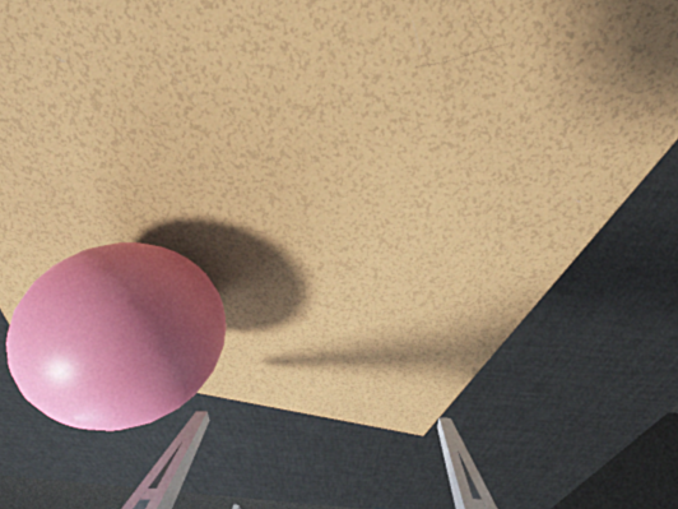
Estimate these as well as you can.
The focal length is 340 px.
For my depth test, please say which of the point at (302,258) and the box at (317,146) is the farther object. Answer: the point at (302,258)
Which is the far one, the point at (439,49) or the point at (60,222)? Answer: the point at (60,222)
Give me the depth of the ball at (116,336). I need it in centimetres. Answer: 7.3 centimetres
How much farther from the viewer is the point at (607,405) than the point at (467,236)? I need it in centimetres. Answer: 14.2 centimetres
How far apart, point to point, are the ball at (116,336) and the box at (317,146)? I need it in centimetres. Answer: 6.2 centimetres
